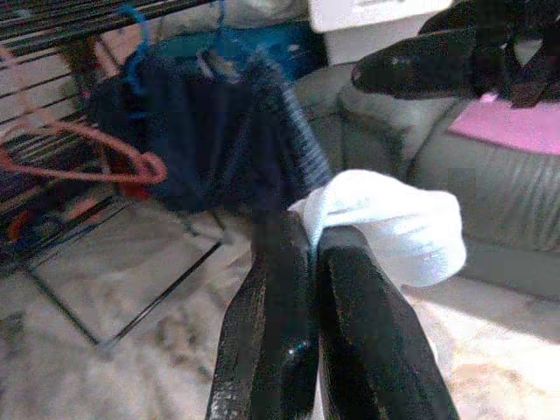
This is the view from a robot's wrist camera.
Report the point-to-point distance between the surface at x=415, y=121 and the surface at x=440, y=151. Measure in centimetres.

9.3 centimetres

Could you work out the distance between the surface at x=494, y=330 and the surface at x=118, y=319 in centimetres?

102.2 centimetres

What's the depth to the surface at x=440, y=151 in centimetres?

80.3 centimetres

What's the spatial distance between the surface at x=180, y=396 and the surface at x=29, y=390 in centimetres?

41.2 centimetres

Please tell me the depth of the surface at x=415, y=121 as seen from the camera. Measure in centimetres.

82.4 centimetres

